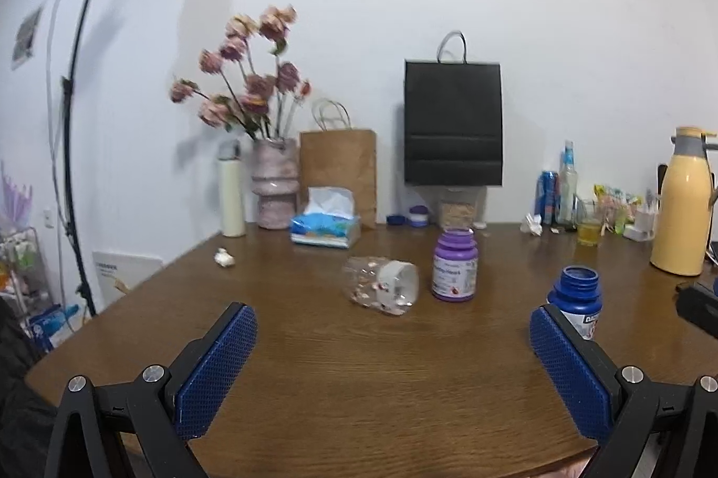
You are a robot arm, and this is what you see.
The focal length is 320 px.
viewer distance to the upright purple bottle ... 43.6 centimeters.
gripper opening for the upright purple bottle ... 6.3 centimeters.
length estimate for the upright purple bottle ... 10.5 centimeters.
